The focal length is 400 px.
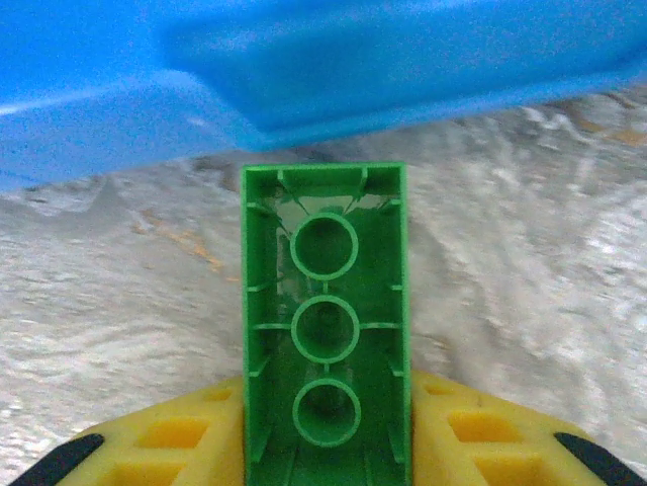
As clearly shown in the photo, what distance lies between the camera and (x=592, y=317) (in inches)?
3.68

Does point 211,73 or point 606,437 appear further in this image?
point 606,437

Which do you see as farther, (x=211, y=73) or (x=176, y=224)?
(x=176, y=224)

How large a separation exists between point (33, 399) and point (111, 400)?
21mm

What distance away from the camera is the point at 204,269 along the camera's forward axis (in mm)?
100

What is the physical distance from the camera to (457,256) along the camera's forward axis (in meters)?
0.10

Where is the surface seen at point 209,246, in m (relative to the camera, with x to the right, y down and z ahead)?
(-0.029, 0.001, 0.100)

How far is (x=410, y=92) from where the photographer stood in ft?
0.21

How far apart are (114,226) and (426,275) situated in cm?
8.0

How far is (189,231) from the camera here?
10.0cm

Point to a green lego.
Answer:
(325, 304)

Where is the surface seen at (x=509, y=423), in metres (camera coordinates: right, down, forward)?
(0.031, 0.031, 0.067)

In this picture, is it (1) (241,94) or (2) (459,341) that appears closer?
(1) (241,94)

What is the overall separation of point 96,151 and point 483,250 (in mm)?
84

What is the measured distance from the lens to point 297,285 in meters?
0.09

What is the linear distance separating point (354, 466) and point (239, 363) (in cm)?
3.6

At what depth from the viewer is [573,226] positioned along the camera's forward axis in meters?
0.09

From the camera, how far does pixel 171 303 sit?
10.0cm
